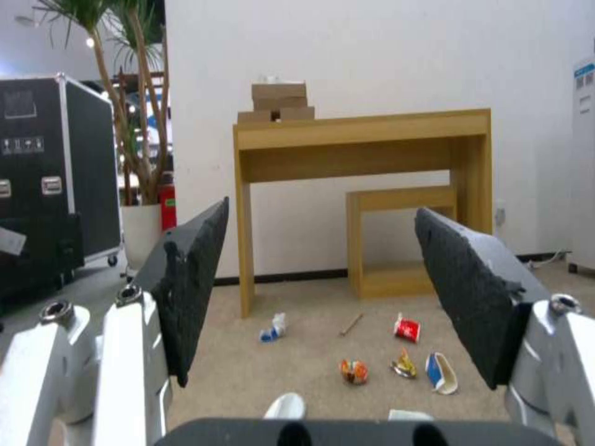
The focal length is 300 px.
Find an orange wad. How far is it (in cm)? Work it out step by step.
Position in the image: (354, 370)
Endpoints: (341, 371), (367, 371)
Span in the image = 367 − 341 = 26 px
Actual span ≈ 8.9 cm
Depth = focal length × actual span / span in the image = 300 × 8.9 / 26 = 102.7 cm
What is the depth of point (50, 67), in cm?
486.5
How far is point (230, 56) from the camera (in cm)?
209.0
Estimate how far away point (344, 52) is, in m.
2.113
